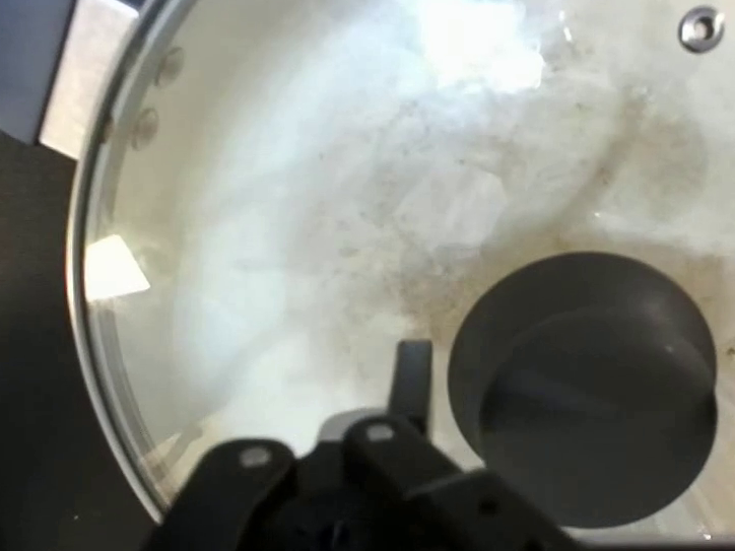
Q1. Find the distance between the round dark-grey knob at x=586, y=388 and the camera. Measure in centimetres. Just the number.
A1. 16.3

Q2. The surface at x=98, y=299 is how far from the camera in centimetres? Just the number.
A2. 21.5

Q3. Determine whether the surface at x=5, y=226 or the surface at x=473, y=150 is closer to the camera.
A3. surface at x=473, y=150

Q4. How much distance separates the camera from the surface at x=151, y=37 in centimetres? Just the number.
A4. 19.3

Q5. Estimate the distance from the camera to the surface at x=576, y=125. Measure in centimetres. Just the number.
A5. 19.8

Q6. Distance of the surface at x=181, y=278 from the lens in centimetres? Just the number.
A6. 21.9

Q7. Next, the distance between the round dark-grey knob at x=586, y=388 and the surface at x=181, y=278. Measure in centimetres. Just the number.
A7. 11.8

